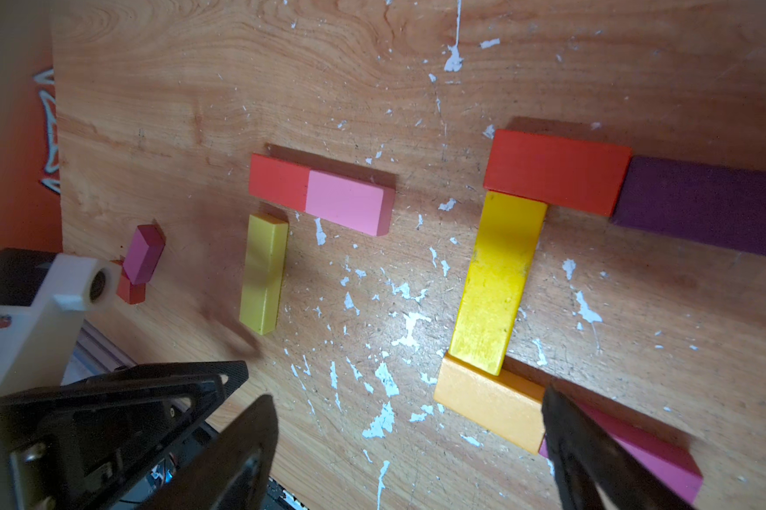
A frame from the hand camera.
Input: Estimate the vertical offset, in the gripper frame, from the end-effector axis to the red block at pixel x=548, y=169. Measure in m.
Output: up 0.055
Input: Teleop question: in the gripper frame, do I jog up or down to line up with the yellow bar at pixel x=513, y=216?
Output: up
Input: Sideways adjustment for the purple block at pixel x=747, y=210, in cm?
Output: right 12.7
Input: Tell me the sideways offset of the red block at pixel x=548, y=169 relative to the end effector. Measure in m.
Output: right 0.064
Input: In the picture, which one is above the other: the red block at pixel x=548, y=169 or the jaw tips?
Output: The red block at pixel x=548, y=169
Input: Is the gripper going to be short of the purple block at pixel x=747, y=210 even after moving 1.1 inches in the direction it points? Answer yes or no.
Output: Yes
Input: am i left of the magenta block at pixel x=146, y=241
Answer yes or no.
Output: No
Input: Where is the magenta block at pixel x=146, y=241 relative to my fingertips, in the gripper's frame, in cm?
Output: left 27.7, then down 4.9, then forward 20.8
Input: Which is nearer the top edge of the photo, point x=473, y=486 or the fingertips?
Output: The fingertips
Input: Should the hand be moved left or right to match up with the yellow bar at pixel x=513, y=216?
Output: right
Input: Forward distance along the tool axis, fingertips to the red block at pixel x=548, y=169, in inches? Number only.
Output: 3.0
